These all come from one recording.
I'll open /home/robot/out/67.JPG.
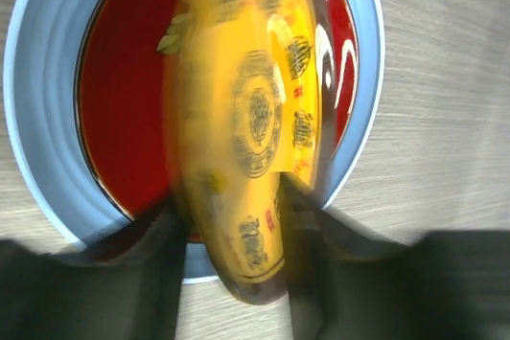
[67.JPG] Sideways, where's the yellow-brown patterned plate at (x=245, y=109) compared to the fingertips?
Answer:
Right: 0.3 centimetres.
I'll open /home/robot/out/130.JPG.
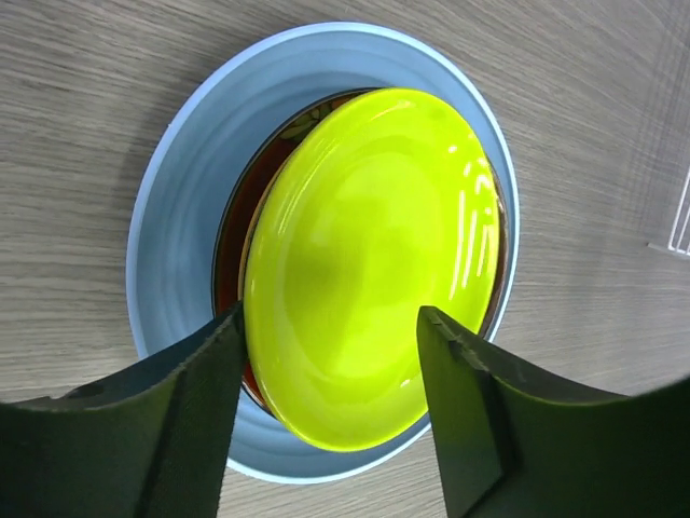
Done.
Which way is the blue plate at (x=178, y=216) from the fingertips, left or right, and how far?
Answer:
Left: 5.6 centimetres.
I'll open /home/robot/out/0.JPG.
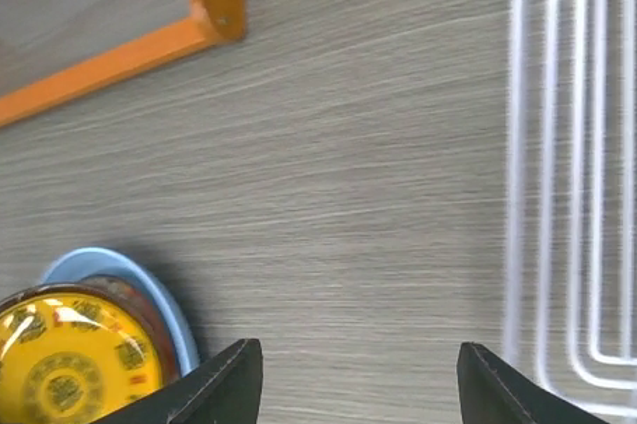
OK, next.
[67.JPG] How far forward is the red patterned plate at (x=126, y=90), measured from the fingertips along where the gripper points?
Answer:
3.3 centimetres.
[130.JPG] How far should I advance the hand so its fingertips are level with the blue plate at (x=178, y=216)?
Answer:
2.7 centimetres.
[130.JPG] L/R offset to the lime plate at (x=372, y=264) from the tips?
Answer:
Right: 1.5 centimetres.
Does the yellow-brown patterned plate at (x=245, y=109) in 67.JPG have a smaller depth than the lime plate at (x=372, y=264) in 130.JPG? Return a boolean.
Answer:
True
